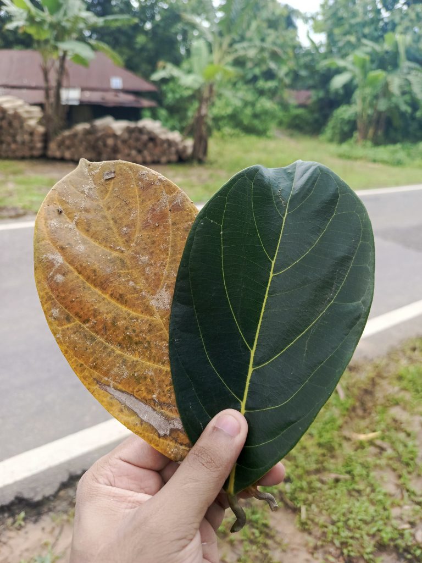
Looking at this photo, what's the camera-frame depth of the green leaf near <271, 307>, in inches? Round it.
13

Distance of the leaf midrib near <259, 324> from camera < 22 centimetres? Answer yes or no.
No

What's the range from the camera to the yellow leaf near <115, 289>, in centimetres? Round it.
35

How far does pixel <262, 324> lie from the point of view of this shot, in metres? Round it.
0.34

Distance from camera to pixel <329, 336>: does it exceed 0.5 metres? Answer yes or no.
No

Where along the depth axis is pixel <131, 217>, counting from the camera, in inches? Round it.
14

